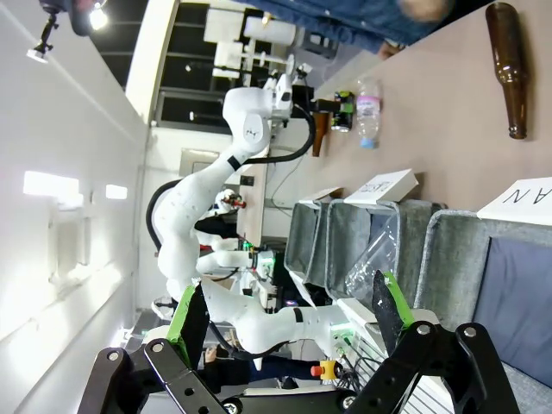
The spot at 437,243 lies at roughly 38.3 centimeters from the camera.
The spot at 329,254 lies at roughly 70.0 centimeters from the camera.
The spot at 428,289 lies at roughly 38.7 centimeters from the camera.
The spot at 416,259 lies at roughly 45.8 centimeters from the camera.
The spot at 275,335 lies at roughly 90.3 centimeters from the camera.
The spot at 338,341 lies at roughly 91.8 centimeters from the camera.
